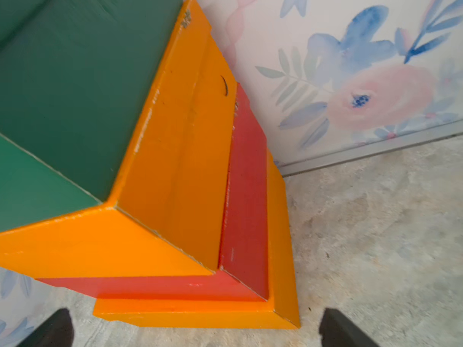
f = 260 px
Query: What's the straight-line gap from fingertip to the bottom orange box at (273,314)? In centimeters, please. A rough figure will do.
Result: 25 centimeters.
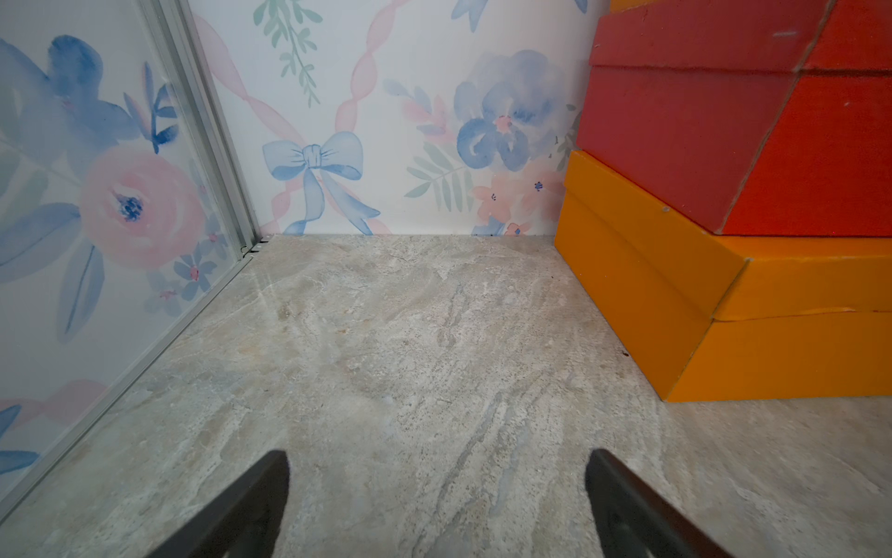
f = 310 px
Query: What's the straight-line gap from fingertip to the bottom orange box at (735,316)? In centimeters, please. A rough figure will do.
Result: 20 centimeters.
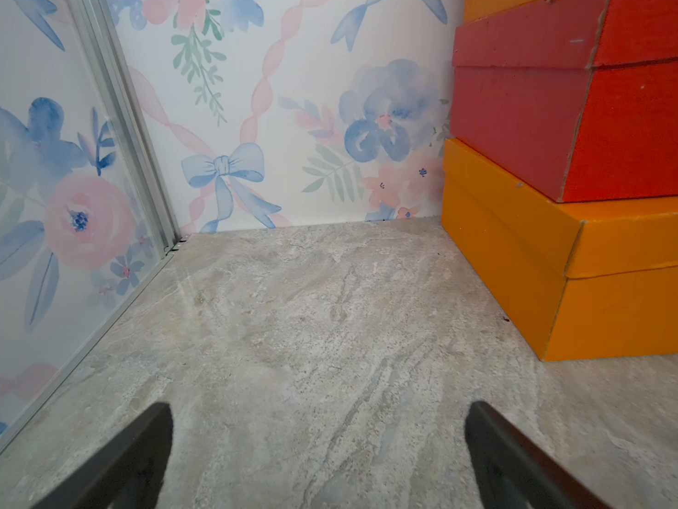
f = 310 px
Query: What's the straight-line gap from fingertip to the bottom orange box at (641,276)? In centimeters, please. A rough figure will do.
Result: 25 centimeters.
